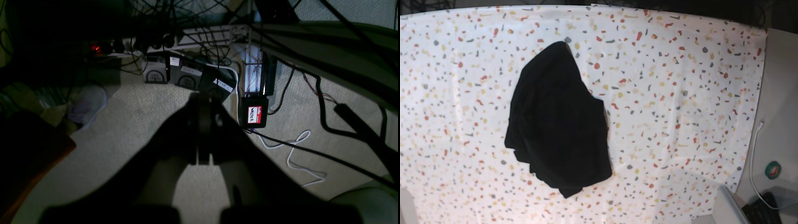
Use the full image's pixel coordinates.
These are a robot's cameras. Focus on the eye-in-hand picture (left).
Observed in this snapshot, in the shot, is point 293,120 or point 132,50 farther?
point 293,120

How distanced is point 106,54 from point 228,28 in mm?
420

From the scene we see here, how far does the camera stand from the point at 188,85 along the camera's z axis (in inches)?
27.00

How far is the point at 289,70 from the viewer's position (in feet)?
2.399

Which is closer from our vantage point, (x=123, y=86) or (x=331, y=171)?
(x=123, y=86)

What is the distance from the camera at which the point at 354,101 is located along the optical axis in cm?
83.1

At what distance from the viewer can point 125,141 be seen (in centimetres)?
84.6

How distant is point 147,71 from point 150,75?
17 millimetres

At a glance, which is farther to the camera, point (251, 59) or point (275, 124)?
point (275, 124)

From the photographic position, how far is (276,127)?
875mm

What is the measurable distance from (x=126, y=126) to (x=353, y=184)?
138.6 cm

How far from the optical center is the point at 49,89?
2.304ft

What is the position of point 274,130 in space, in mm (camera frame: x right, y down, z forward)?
(378, 89, 884)

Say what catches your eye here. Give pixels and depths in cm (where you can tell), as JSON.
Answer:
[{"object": "looping white wire", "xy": [289, 157]}, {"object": "beige carpet", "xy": [130, 130], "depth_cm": 81.4}]

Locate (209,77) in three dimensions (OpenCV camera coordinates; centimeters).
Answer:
(3.1, -14.5, 66.5)

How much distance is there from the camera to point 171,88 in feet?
2.339

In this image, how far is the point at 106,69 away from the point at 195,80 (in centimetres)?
35.8

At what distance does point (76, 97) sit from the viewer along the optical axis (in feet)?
2.230
